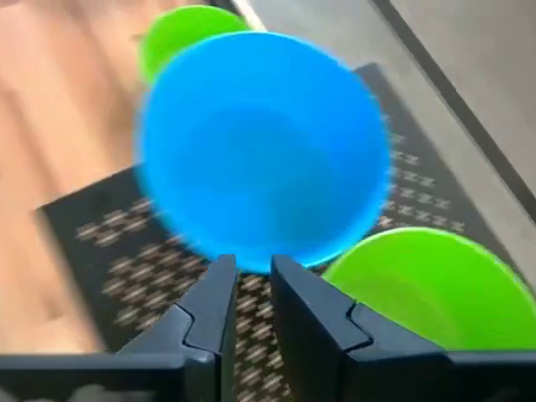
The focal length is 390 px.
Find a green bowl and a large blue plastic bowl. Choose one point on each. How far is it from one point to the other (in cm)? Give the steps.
Green bowl: pixel (421, 274), depth ≈ 20.3 cm
Large blue plastic bowl: pixel (265, 144), depth ≈ 20.9 cm
Difference in the image plane ≈ 10.7 cm
Depth difference = 20.9 - 20.3 = 0.6 cm
Straight-line distance = sqrt(difference in the image plane^2 + depth difference^2) = sqrt(10.7^2 + 0.6^2) = 10.7 cm
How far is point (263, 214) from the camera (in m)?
0.197
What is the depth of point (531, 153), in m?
1.508
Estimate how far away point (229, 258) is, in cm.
10.1
